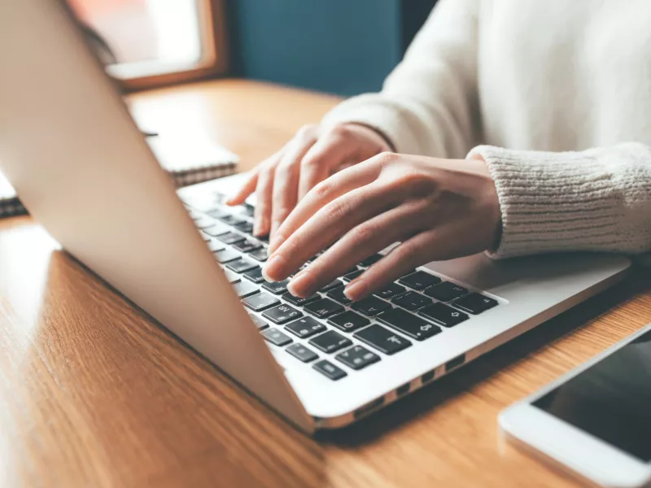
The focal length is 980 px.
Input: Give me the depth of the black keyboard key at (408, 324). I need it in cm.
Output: 49 centimeters
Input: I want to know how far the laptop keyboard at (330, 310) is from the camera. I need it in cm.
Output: 50 centimeters
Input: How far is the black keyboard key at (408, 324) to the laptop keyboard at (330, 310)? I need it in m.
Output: 0.04 meters
